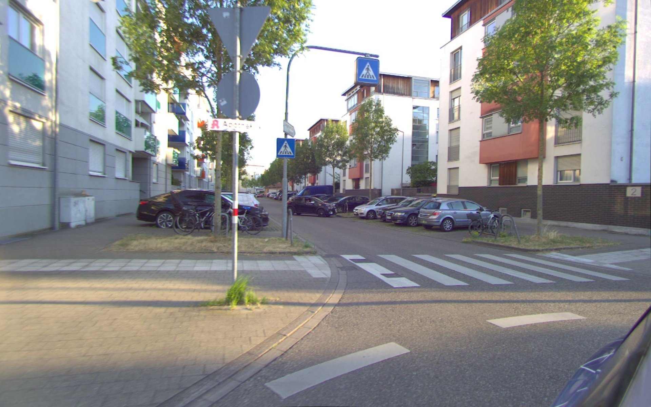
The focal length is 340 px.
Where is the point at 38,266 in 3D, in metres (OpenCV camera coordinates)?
(-4.76, 1.09, 5.68)

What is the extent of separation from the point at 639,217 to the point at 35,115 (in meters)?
21.3

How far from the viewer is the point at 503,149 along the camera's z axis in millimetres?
19254

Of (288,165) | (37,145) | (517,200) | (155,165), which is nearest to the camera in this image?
(37,145)

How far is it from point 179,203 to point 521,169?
18.0 meters

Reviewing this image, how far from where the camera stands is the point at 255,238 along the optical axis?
10118 millimetres

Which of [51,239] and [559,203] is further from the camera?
[559,203]

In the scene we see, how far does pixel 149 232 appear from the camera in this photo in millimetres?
10381

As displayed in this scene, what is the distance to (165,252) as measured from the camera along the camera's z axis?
24.1 ft

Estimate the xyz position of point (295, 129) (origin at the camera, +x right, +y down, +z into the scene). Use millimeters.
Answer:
(-854, -2220, 11133)

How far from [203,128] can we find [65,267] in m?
19.6

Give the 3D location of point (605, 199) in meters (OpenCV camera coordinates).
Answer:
(12.24, -0.01, 14.48)

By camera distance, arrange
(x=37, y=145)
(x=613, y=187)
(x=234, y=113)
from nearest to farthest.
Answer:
(x=234, y=113)
(x=37, y=145)
(x=613, y=187)

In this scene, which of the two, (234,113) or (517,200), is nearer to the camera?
(234,113)

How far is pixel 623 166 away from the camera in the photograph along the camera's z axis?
14.2 meters

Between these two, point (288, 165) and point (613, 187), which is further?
point (288, 165)

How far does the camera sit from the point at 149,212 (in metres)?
12.0

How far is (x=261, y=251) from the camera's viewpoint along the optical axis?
8.02m

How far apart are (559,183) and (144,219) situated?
18616mm

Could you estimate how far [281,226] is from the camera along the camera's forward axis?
15056 mm

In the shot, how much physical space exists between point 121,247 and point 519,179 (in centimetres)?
1954

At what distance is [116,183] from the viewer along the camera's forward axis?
16.5 metres

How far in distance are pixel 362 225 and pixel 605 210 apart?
420 inches
